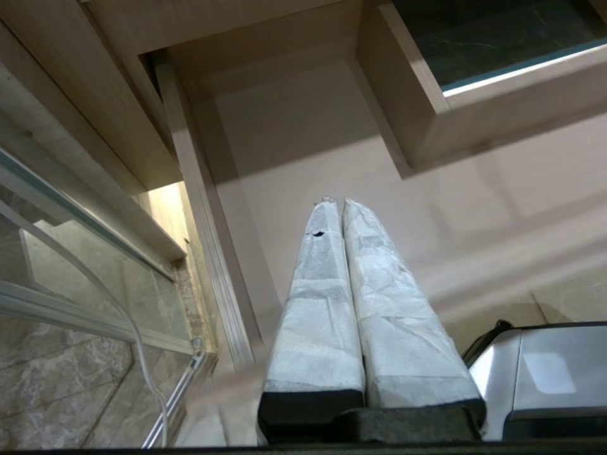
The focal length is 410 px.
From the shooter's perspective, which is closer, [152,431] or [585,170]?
[585,170]

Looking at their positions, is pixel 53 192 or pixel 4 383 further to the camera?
pixel 4 383

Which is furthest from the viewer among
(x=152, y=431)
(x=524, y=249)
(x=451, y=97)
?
(x=152, y=431)

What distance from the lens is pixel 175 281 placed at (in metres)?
0.709

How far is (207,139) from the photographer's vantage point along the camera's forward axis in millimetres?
555

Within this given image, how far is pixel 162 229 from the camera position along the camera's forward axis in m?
0.610

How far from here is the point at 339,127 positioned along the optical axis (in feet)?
1.831

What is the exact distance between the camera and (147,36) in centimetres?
38.5

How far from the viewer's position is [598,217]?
505mm

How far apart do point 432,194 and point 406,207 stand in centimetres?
3.9

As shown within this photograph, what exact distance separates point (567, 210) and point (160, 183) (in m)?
0.541

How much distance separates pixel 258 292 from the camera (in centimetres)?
47.5

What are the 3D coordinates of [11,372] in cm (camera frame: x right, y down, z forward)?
(-49.1, 24.4, 67.8)

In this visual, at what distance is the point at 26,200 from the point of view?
33.8cm

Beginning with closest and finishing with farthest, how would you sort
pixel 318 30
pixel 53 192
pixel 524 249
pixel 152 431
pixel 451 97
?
1. pixel 53 192
2. pixel 451 97
3. pixel 524 249
4. pixel 318 30
5. pixel 152 431

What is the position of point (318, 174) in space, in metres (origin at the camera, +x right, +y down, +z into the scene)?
(0.018, -0.067, 0.533)

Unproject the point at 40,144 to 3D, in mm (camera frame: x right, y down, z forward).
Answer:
(-240, -75, 373)

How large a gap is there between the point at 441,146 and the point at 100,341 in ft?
2.062

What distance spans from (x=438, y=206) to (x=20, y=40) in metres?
0.455

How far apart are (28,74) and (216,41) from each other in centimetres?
24.7

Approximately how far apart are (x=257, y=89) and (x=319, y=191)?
0.181 meters

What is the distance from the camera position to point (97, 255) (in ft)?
1.463

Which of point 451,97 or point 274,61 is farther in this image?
point 274,61
